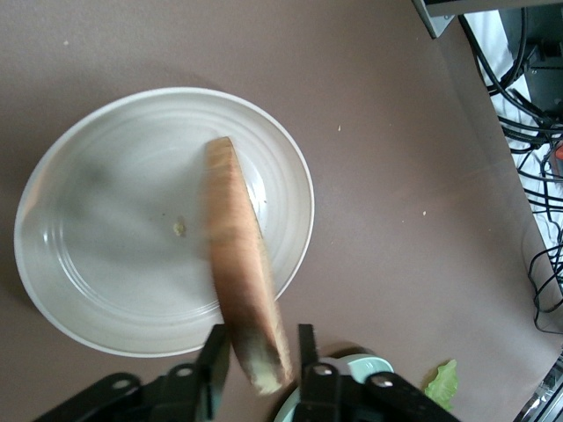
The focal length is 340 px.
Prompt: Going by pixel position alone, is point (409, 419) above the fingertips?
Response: no

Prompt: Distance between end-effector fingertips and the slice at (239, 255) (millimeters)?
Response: 46 millimeters

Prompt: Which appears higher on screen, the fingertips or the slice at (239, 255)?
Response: the slice at (239, 255)

